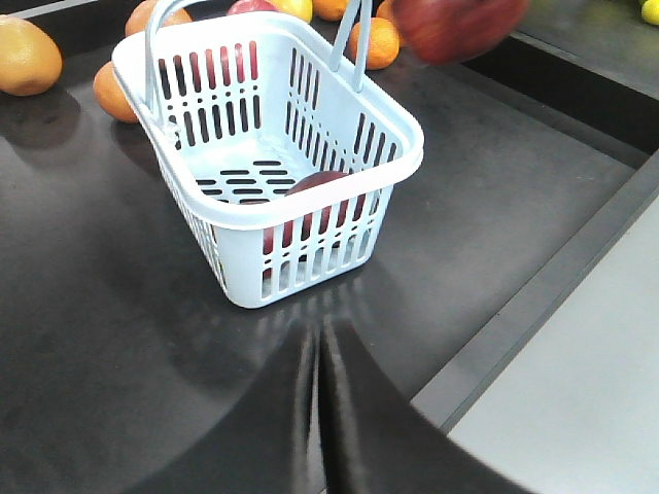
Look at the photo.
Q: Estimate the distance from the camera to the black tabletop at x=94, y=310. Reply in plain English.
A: Somewhere near 45.3 cm.
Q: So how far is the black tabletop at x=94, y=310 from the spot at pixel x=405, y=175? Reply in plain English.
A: It's about 29.4 cm.
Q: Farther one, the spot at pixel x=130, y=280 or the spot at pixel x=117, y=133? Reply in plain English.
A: The spot at pixel x=117, y=133, by depth.
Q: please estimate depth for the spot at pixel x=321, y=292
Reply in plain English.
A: It's 47.9 cm away.
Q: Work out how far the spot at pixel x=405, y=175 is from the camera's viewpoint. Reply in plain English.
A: About 39.2 cm.
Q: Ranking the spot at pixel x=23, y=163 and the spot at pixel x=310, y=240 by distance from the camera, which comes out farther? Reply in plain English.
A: The spot at pixel x=23, y=163 is the farther one.
